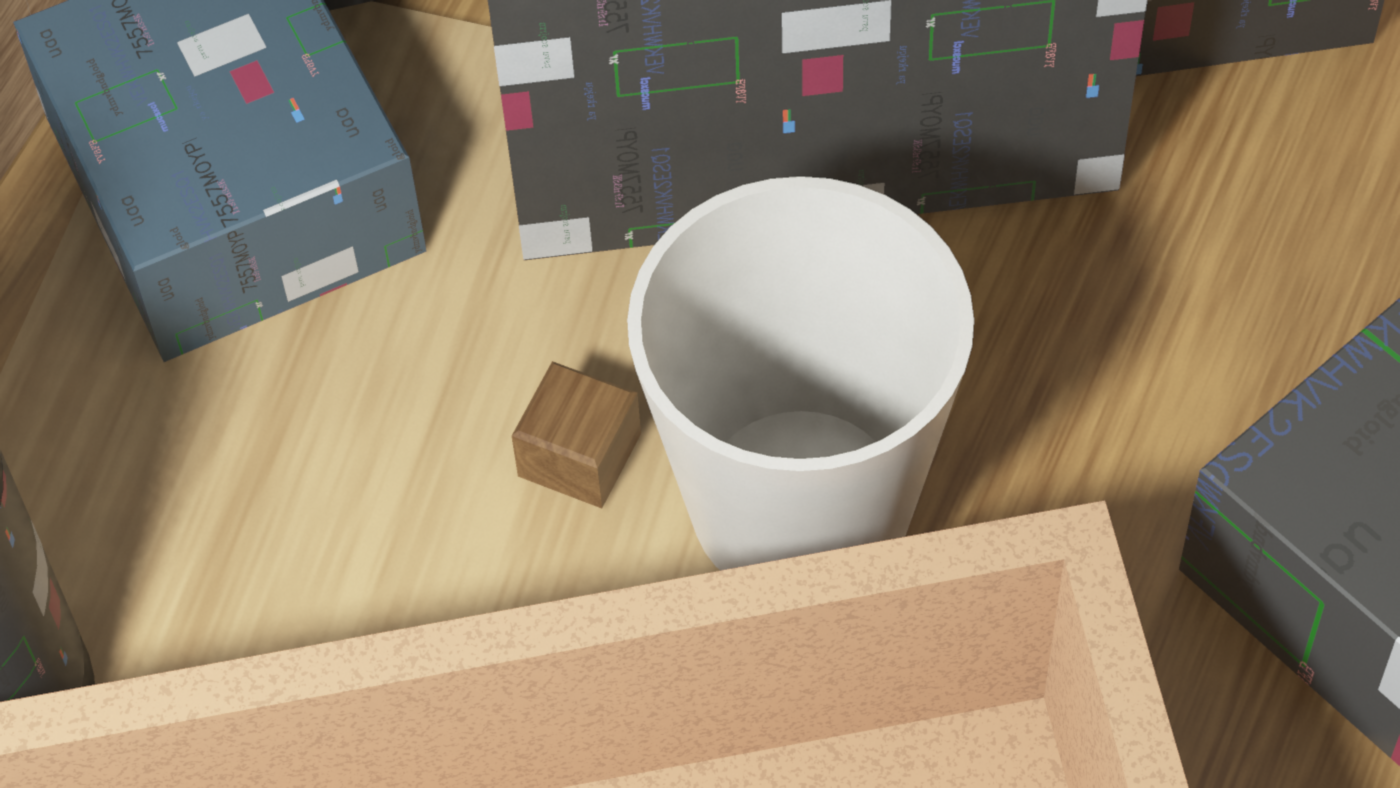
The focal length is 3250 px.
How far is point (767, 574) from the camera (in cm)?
72.3
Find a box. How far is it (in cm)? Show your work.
Pixel: (223, 155)
Edges: (83, 194), (364, 76)
Size in pixels = √((364 − 83)² + (194 − 76)²) = 305 px
Actual size ≈ 7.8 cm
Distance from the camera = focal length × actual size / size in pixels = 3250 × 7.8 / 305 = 83.1 cm
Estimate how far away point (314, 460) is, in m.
0.82
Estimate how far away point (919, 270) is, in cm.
75.9
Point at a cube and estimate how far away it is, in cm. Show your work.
Pixel: (576, 434)
Edges: (554, 490), (597, 378)
Size in pixels = √((597 − 554)² + (490 − 378)²) = 120 px
Actual size ≈ 3.1 cm
Distance from the camera = focal length × actual size / size in pixels = 3250 × 3.1 / 120 = 84.0 cm
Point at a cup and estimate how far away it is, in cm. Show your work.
Pixel: (799, 364)
Edges: (645, 393), (972, 333)
Size in pixels = √((972 − 645)² + (393 − 333)²) = 332 px
Actual size ≈ 7.5 cm
Distance from the camera = focal length × actual size / size in pixels = 3250 × 7.5 / 332 = 73.4 cm
